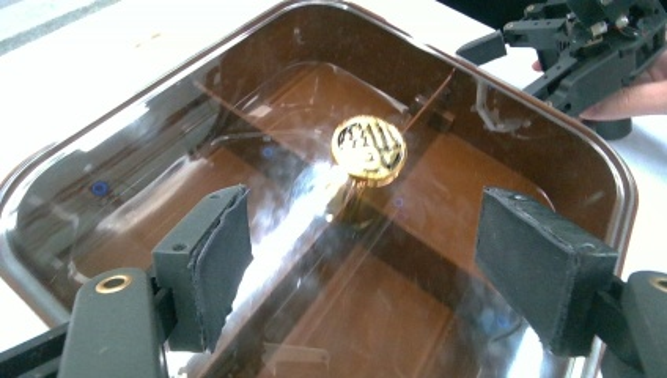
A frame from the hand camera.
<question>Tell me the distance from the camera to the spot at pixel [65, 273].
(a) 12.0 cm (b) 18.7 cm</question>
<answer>b</answer>
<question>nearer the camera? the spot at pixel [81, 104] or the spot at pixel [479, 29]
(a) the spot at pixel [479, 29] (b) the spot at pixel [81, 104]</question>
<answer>b</answer>
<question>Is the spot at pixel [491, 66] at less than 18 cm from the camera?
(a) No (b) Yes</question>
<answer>a</answer>
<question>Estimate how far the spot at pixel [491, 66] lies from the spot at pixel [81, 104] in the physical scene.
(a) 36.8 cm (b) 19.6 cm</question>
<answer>a</answer>
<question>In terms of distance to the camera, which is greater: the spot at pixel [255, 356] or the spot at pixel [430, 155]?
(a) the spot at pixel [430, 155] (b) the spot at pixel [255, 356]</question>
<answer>a</answer>
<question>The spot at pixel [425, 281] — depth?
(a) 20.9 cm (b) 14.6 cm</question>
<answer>a</answer>
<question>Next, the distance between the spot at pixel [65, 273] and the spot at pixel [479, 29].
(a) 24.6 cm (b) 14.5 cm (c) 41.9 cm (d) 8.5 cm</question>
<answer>c</answer>
